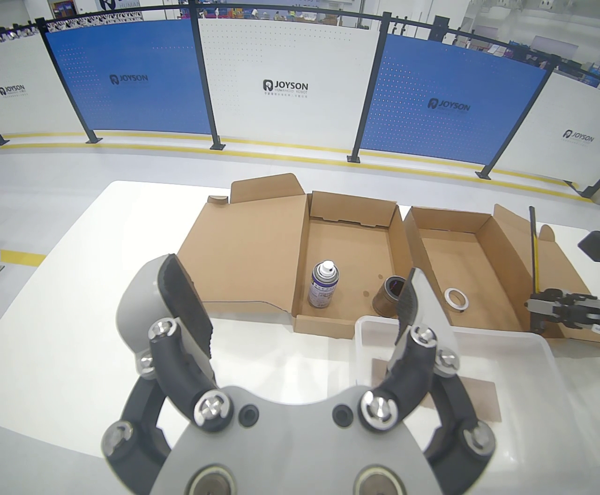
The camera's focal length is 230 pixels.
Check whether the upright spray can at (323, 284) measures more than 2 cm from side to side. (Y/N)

Y

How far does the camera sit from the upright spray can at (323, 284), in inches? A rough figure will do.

about 14 in

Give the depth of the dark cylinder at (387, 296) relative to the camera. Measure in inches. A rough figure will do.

about 15 in

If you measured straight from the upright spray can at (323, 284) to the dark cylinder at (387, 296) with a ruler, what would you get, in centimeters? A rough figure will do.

about 12 cm

